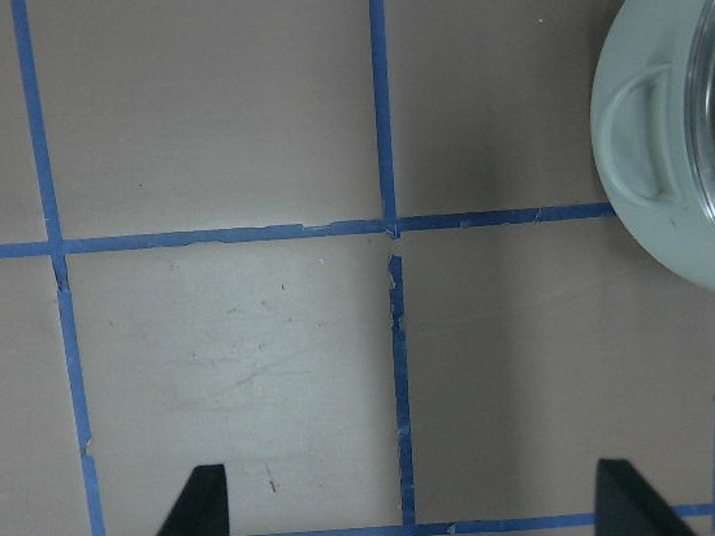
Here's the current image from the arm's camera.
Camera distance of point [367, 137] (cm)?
The depth is 41.6 cm.
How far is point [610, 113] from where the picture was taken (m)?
Approximately 0.296 m.
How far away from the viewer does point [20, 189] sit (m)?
I'd estimate 0.423 m.
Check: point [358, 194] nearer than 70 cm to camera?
Yes
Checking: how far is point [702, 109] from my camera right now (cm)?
Roughly 28.4 cm from the viewpoint.
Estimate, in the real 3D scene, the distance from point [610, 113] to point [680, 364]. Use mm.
That's roughly 239 mm.
